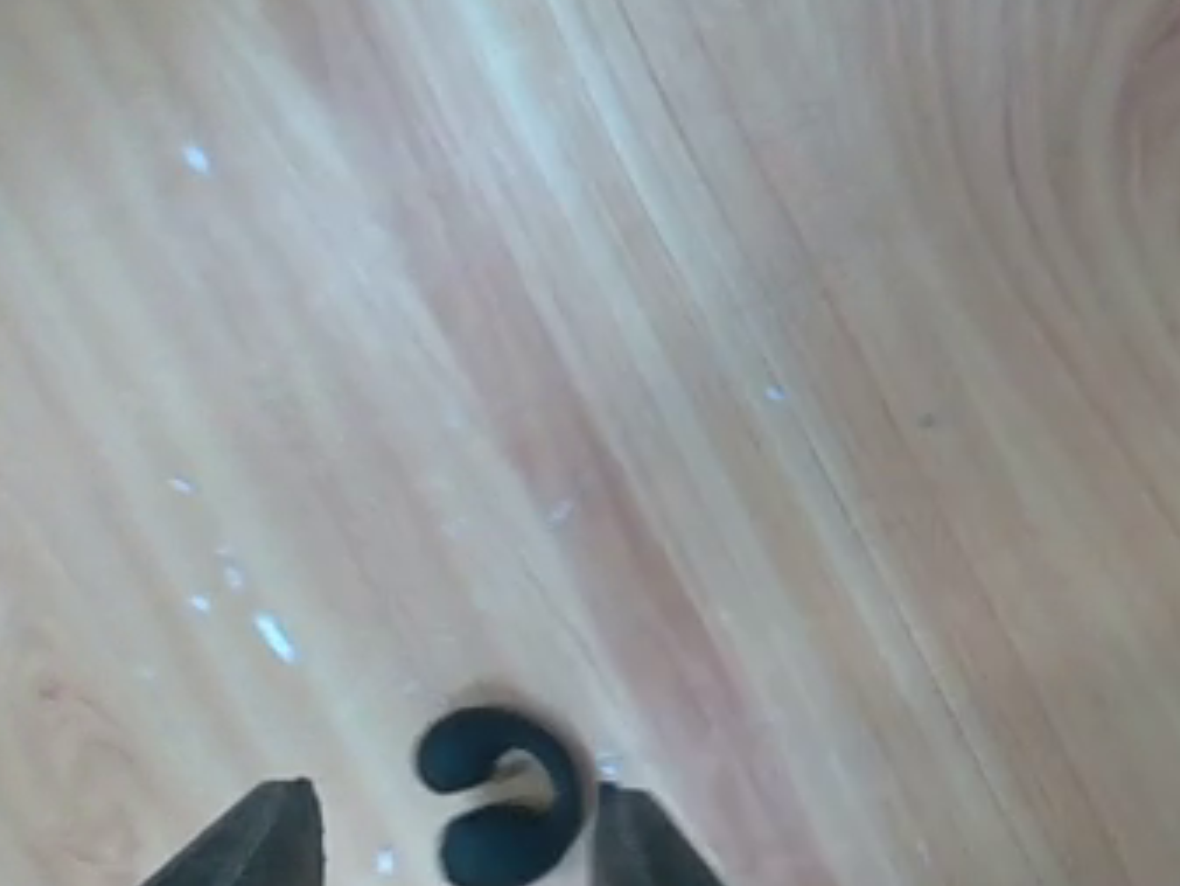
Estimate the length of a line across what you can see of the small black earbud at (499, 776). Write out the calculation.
Physical size ≈ 2.8 cm
Edges: (481, 704), (528, 884)
Size in pixels = √((528 − 481)² + (884 − 704)²) = 186 px
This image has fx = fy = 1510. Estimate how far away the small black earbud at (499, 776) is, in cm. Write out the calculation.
Depth = focal length × physical size ÷ size in pixels = 1510 × 2.8 ÷ 186 = 22.7 cm
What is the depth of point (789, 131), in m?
0.186
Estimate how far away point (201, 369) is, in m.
0.222
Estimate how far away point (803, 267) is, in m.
0.189
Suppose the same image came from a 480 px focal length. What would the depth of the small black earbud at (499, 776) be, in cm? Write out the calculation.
Depth = focal length × physical size ÷ size in pixels = 480 × 2.8 ÷ 186 = 7.2 cm
